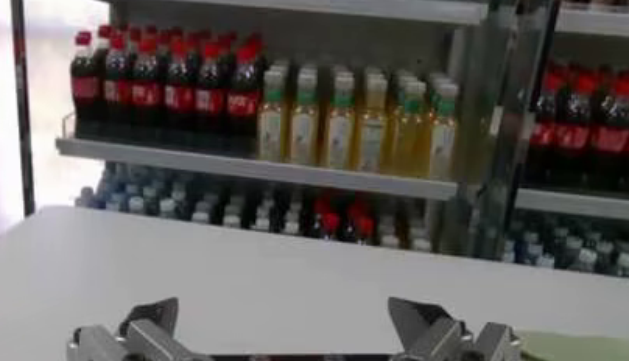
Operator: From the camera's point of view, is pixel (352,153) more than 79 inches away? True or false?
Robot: false
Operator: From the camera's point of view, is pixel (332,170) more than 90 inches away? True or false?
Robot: false
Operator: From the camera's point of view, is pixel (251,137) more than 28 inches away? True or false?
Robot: true
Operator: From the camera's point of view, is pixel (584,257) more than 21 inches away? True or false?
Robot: true
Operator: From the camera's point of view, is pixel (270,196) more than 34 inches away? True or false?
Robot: true
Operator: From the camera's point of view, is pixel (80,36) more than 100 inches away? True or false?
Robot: false
